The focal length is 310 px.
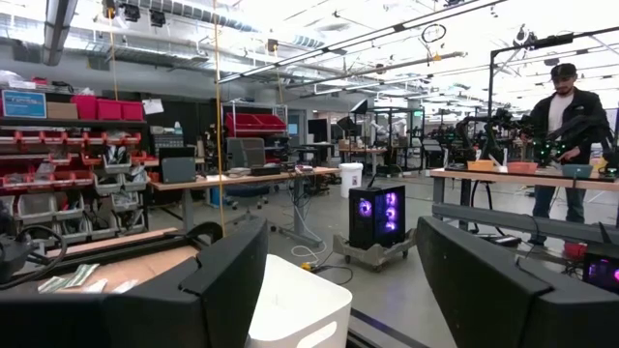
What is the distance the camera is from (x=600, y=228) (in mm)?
1677

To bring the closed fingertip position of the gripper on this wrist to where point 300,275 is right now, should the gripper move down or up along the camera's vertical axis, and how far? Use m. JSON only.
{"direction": "down", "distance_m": 0.124}

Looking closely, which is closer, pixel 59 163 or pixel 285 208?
pixel 59 163

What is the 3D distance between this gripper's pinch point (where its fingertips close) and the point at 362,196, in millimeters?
2323

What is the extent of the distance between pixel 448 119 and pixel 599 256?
140.41 inches

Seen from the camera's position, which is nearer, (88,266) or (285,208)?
(88,266)

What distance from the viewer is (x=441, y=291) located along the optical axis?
89 millimetres

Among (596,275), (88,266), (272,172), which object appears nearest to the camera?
(88,266)

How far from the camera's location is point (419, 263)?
2.465 m

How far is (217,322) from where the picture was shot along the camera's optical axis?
6.4cm

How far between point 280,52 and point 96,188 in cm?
389.1

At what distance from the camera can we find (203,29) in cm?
417.4

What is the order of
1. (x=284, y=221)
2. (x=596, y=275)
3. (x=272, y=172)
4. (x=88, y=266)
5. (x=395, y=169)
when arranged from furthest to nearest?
(x=395, y=169)
(x=284, y=221)
(x=272, y=172)
(x=596, y=275)
(x=88, y=266)

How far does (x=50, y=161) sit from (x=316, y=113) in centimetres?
392.9

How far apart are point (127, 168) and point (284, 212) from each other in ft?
7.629

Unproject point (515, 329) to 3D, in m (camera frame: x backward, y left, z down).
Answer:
(-0.061, -0.041, 0.030)

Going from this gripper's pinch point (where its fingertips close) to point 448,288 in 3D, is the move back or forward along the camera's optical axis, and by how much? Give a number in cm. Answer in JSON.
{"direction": "back", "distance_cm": 2.4}

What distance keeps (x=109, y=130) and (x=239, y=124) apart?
164.4cm

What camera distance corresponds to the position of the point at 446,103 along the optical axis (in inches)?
194.35

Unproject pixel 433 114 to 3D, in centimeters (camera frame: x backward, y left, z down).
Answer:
(-491.0, -193.8, -95.3)

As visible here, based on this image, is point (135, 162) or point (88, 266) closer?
point (88, 266)

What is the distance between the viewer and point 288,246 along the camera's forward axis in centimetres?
285.0

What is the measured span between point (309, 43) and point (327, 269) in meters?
3.394

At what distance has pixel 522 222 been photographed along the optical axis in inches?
74.40

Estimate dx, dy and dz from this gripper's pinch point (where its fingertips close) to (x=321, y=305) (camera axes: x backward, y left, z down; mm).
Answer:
(-303, -4, 154)

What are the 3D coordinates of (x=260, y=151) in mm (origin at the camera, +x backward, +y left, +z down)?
(-2886, 458, -220)

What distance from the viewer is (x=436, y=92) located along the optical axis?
494.8 cm
